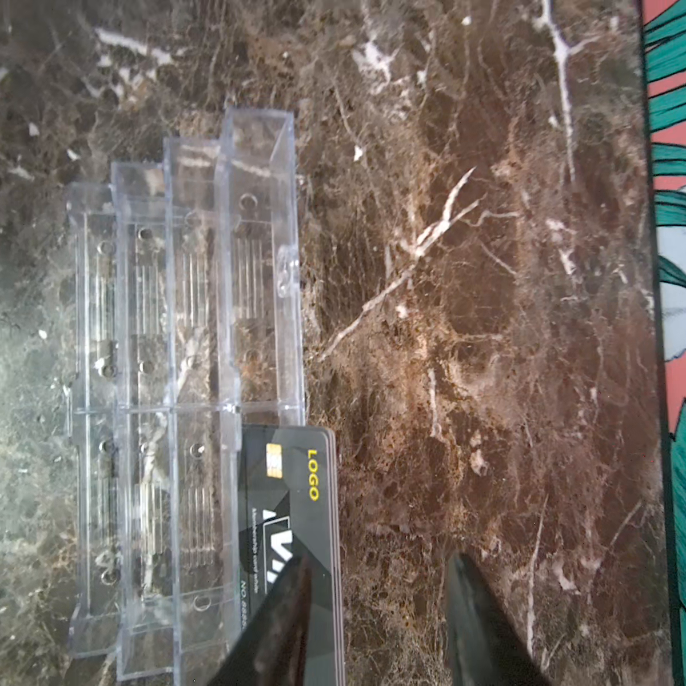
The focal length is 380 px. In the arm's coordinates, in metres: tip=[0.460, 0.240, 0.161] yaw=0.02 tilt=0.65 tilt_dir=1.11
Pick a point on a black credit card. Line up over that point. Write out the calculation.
Black credit card: pixel (286, 455)
Spot straight below the gripper: (347, 533)
Offset right in the picture ≈ -0.019 m
Offset up in the picture ≈ 0.021 m
Picture right, in the arm's axes = (cos(yaw), sin(yaw)) = (cos(0.02), sin(0.02)) = (1.000, 0.020)
Picture up, in the arm's axes = (-sin(yaw), cos(yaw)) = (-0.020, 1.000)
Move = offset right · picture right + offset up · picture up = -0.019 · (1.000, 0.020) + 0.021 · (-0.020, 1.000) = (-0.019, 0.021) m
Target = tip + move = (0.460, 0.240) + (-0.019, 0.021) = (0.441, 0.261) m
Distance to move = √((-0.019)² + 0.021²) = 0.028 m
Lined up already (within 0.02 m)? 0.028 ≥ 0.02, so no
